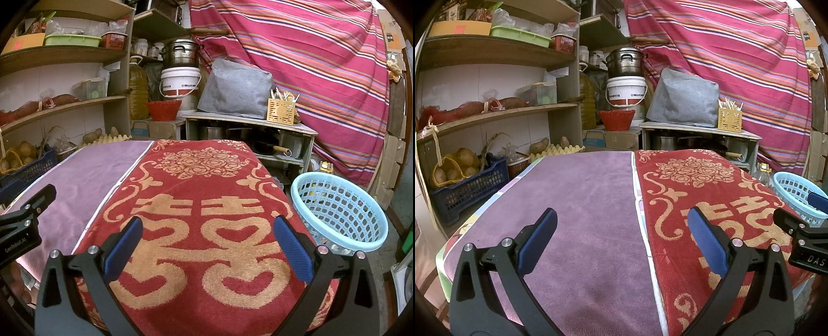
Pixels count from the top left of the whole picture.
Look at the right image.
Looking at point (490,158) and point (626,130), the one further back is point (626,130).
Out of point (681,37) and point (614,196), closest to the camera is point (614,196).
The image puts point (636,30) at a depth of one thousand thirty-five millimetres.
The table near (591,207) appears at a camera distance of two hundred eighty-five millimetres.
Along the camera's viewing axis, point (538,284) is one hundred twenty-seven millimetres out.
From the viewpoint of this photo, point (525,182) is three hundred eighty-seven millimetres away.
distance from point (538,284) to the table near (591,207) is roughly one hundred seventy-three millimetres
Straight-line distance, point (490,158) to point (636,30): one thousand four hundred forty-six millimetres.
